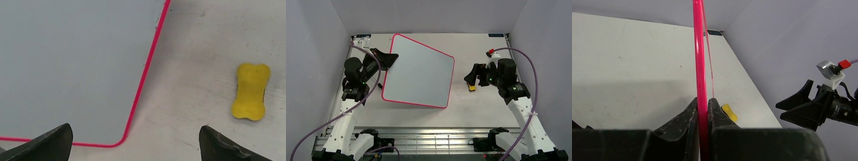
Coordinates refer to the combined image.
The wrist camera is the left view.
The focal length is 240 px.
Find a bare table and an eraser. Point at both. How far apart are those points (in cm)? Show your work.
Bare table: at (206, 14), depth ≈ 35.2 cm
Eraser: at (251, 91), depth ≈ 30.1 cm
Difference across the image ≈ 12.3 cm
Depth difference = 35.2 - 30.1 = 5.1 cm
Straight-line distance = sqrt(difference across the image^2 + depth difference^2) = sqrt(12.3^2 + 5.1^2) = 13.3 cm
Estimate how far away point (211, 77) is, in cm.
34.0
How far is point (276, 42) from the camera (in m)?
0.313
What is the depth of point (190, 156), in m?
0.341
